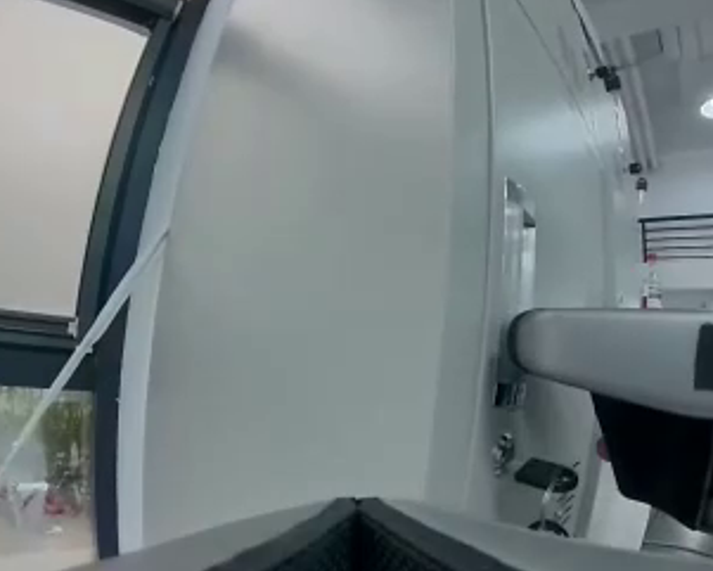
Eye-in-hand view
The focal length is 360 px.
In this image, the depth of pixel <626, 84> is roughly 398.5 centimeters.
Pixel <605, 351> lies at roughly 10.3 centimeters from the camera.
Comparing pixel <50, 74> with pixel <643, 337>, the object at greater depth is pixel <50, 74>.
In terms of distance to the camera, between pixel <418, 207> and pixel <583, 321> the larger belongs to pixel <418, 207>.
